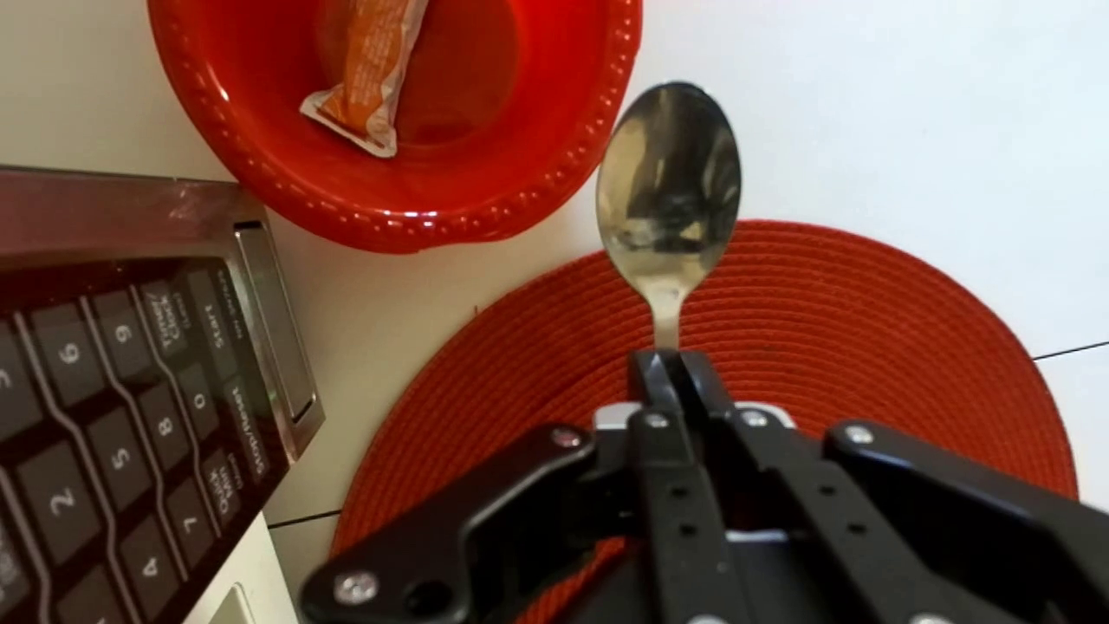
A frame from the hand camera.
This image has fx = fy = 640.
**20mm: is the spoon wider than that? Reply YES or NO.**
YES

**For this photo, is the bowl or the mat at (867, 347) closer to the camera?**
the bowl

